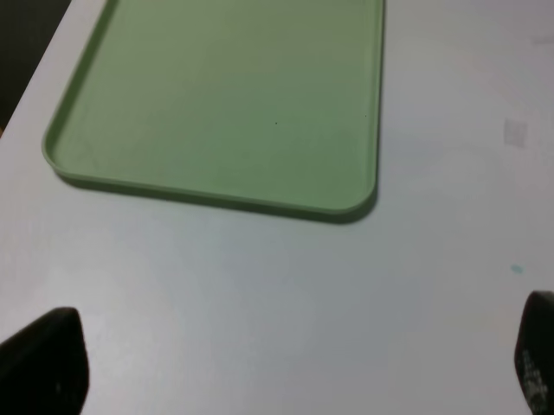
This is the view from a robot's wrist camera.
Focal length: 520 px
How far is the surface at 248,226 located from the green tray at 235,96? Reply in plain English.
132 millimetres or so.
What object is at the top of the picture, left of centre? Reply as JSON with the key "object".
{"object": "green tray"}
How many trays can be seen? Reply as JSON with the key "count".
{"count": 1}
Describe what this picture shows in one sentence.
An empty green tray with rounded corners sits on a whitish table, with the dark tips of a gripper showing at the bottom left and right edges.
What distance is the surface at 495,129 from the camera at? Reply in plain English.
It's about 465 millimetres away.
